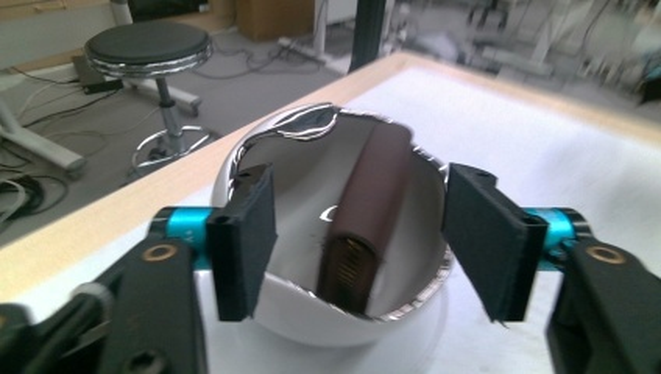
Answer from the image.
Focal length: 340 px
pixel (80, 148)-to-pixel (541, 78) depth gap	100.0 cm
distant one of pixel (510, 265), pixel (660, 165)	Pixel (660, 165)
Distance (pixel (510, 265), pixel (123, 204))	30.7 cm
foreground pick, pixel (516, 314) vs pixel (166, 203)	Pixel (516, 314)
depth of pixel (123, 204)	29.1 cm
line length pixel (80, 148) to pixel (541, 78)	275.6 cm
